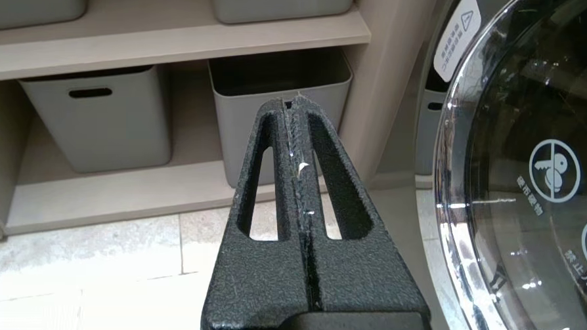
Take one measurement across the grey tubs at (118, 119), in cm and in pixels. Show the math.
True span ≈ 24.0 cm
Edge pixels: (45, 127), (168, 114)
Apparent span = √((168 - 45)² + (127 - 114)²) = 124 px
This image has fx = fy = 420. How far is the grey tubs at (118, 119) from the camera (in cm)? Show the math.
Depth = focal length × true span / apparent span = 420 × 24.0 / 124 = 81.3 cm
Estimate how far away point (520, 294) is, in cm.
39.3
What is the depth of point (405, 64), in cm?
64.4
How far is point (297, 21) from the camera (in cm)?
69.6
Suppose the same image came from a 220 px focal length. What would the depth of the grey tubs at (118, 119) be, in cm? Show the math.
Depth = focal length × true span / apparent span = 220 × 24.0 / 124 = 42.6 cm
